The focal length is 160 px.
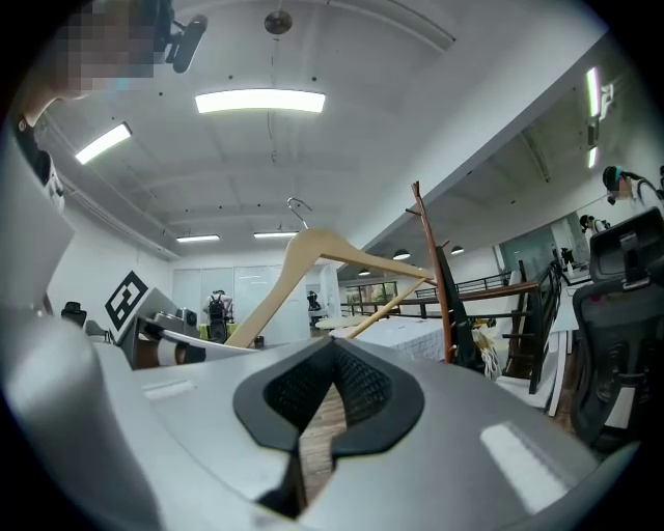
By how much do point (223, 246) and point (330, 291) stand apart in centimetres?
386.2

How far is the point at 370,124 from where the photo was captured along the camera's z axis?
6.669 ft

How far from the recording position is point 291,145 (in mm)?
2321

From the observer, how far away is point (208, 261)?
4.187 m

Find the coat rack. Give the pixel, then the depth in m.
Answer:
(440, 282), 0.656 m

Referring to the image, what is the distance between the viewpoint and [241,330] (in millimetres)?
145

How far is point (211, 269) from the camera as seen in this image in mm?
4143

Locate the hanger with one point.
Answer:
[310,249]

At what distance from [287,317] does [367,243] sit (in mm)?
3111

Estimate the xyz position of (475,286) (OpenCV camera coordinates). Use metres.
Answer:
(5.413, 0.945, 4.750)

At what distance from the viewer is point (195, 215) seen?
342.3 centimetres

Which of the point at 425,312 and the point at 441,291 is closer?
the point at 441,291

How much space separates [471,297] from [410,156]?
1.839m

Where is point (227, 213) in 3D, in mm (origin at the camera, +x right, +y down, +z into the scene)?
(-2889, -1333, 3679)

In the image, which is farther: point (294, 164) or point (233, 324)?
point (233, 324)

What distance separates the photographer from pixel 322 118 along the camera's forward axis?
1904 mm

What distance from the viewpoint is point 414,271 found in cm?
27.0

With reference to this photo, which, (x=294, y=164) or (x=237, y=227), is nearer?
(x=294, y=164)

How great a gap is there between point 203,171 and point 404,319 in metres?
4.427
